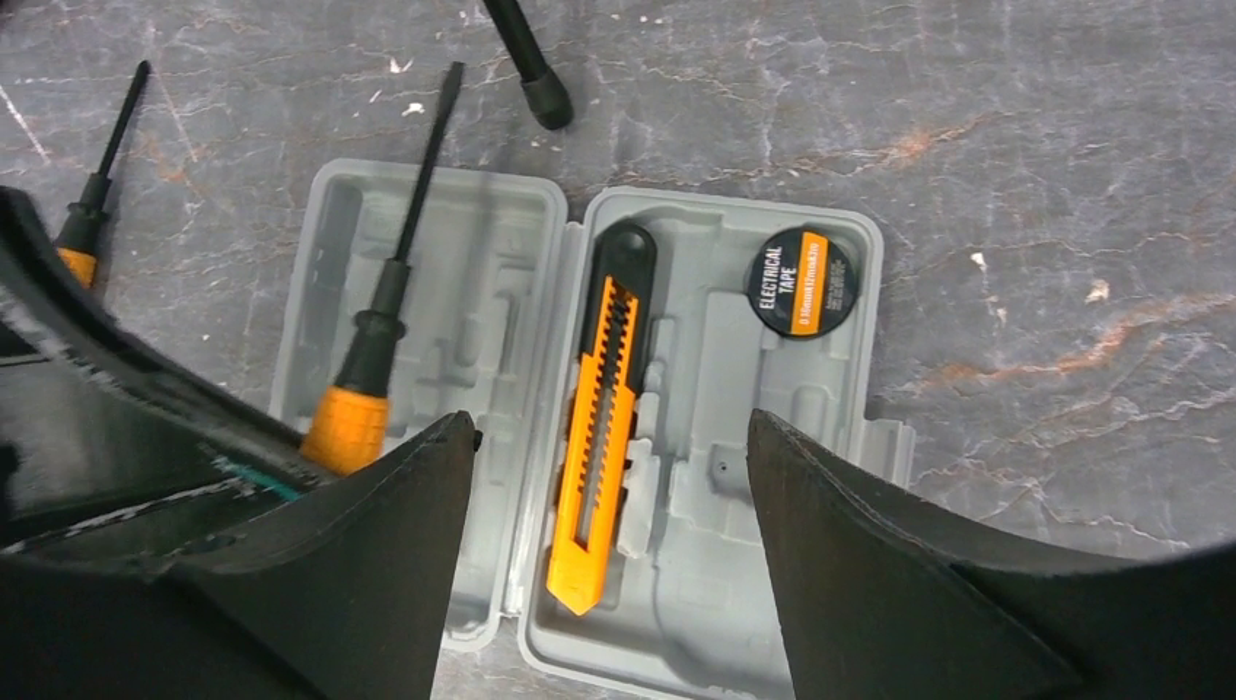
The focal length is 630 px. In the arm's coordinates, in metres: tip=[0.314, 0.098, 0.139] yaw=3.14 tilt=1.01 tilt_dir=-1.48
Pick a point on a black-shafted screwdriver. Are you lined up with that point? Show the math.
Black-shafted screwdriver: pixel (88, 218)
Going straight down, the gripper lands at: (653, 426)
Error right in the picture ≈ -0.287 m
Error up in the picture ≈ 0.105 m
Picture right, in the arm's axes = (cos(yaw), sin(yaw)) = (cos(3.14), sin(3.14)) = (-1.000, 0.002)
Picture up, in the arm's axes = (-sin(yaw), cos(yaw)) = (-0.002, -1.000)
Move = error right * picture right + error up * picture up = -0.287 * (-1.000, 0.002) + 0.105 * (-0.002, -1.000) = (0.287, -0.106) m
Goal = tip + move = (0.314, 0.098) + (0.287, -0.106) = (0.601, -0.008) m
Length of the move = sqrt(0.287^2 + (-0.106)^2) = 0.306 m
Lined up (within 0.02 m)? 0.306 >= 0.02, so no
